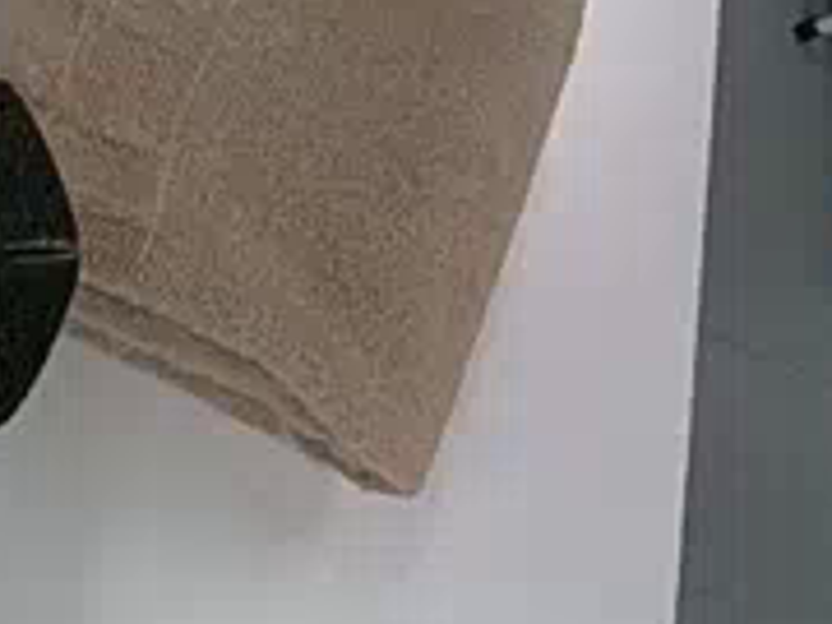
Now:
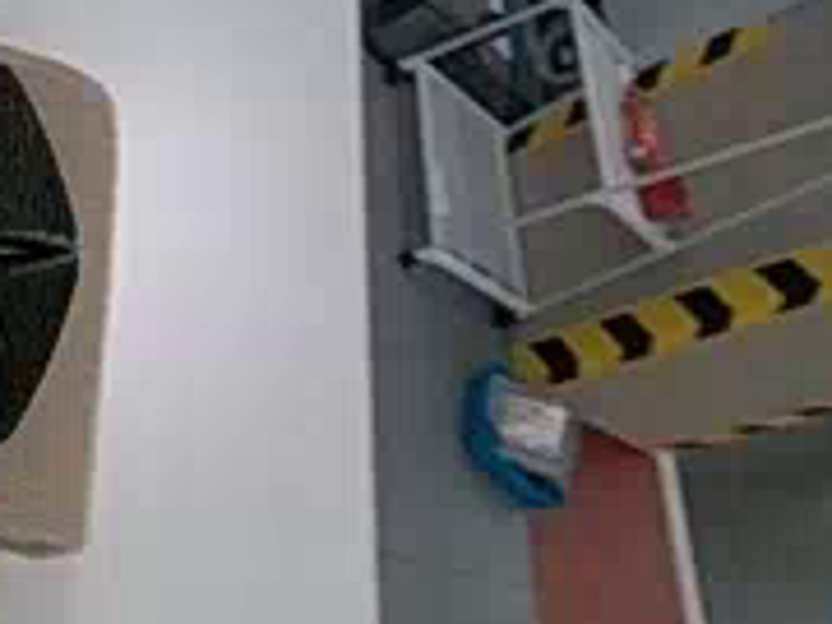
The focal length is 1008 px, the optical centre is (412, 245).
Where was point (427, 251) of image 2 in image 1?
[831, 22]
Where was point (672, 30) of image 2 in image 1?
out of view
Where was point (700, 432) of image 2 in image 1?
out of view
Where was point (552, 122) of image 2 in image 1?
out of view
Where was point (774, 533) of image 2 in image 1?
out of view
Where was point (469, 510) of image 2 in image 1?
out of view
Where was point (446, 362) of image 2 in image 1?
out of view
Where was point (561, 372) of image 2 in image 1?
out of view
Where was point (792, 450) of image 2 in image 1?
out of view
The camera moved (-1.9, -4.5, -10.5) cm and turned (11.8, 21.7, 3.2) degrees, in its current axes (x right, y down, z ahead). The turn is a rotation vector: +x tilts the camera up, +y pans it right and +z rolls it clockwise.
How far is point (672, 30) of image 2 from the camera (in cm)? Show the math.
Match in image 1: out of view, so can't triangulate
Estimated depth ≈ 255.5 cm
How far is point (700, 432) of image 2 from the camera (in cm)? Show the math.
Match in image 1: out of view, so can't triangulate
Estimated depth ≈ 281.4 cm
